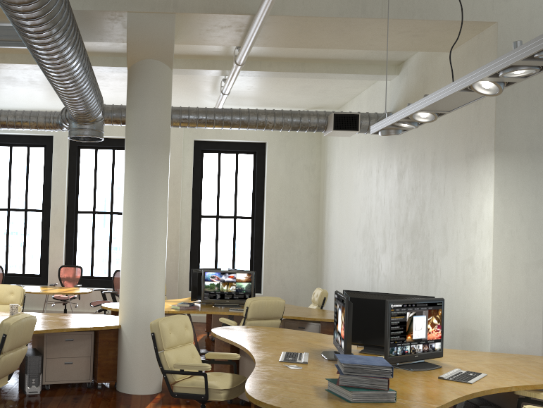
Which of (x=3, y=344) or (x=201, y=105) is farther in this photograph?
(x=201, y=105)

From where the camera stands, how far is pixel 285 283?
13757 millimetres

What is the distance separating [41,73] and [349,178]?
19.1 ft

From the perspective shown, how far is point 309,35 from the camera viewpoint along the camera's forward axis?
757cm

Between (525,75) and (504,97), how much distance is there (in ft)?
9.03

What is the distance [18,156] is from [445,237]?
14.3 meters

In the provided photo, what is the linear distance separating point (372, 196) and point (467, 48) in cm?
336

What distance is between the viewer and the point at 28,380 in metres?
6.26

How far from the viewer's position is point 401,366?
5.27m

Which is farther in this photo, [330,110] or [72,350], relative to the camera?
[330,110]

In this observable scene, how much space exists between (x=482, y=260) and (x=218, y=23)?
386 centimetres

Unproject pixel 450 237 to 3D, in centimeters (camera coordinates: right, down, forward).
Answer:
(209, 41, 808)

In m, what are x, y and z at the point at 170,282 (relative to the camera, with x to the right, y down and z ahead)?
(-2.12, 1.67, 13.06)

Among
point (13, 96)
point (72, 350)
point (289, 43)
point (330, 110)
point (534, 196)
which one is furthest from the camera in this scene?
point (330, 110)

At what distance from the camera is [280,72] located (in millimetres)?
9694

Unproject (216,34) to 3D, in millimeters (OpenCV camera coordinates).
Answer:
(-648, -1983, 7411)

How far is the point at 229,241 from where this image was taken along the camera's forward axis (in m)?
21.6

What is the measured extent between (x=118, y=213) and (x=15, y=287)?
17.9 feet

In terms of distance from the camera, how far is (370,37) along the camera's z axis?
771 cm

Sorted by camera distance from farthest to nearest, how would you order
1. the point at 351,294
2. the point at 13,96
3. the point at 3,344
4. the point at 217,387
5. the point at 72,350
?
the point at 13,96 → the point at 72,350 → the point at 351,294 → the point at 217,387 → the point at 3,344

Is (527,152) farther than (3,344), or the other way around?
(527,152)

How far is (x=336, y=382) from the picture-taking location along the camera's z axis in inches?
164

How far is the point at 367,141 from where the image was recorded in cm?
1117
